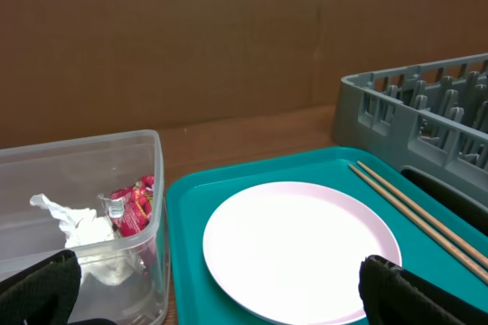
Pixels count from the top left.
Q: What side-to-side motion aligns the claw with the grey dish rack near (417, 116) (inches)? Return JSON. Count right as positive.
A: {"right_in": 9.2}
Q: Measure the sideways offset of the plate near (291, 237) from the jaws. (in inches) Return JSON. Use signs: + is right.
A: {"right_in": 2.9}
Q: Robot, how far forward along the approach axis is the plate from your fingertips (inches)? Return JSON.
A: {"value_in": 6.8}
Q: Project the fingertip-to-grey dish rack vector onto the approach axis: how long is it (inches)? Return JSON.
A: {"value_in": 10.4}
